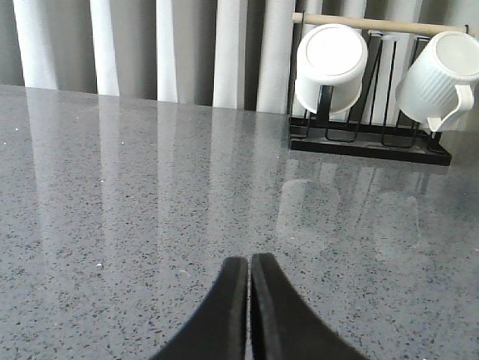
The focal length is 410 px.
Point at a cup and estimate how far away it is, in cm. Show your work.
Position in the image: (434, 93)
Endpoints: (416, 59), (473, 100)
Apparent size = sqrt((473 - 416)^2 + (100 - 59)^2) = 70 px
Physical size ≈ 8.8 cm
Distance = focal length * physical size / apparent size = 410 * 8.8 / 70 = 51.5 cm
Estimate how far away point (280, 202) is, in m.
0.417
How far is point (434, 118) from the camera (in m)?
0.544
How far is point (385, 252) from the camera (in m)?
0.347
